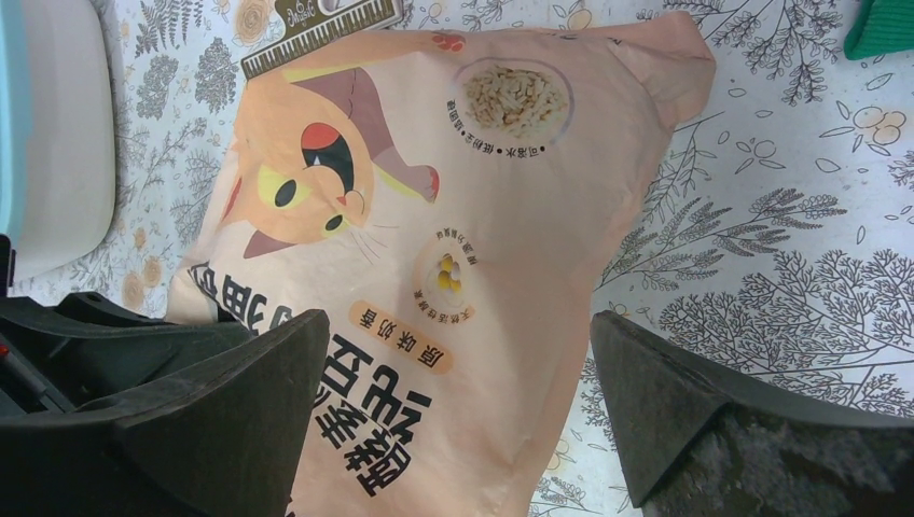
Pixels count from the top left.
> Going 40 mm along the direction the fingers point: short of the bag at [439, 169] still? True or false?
true
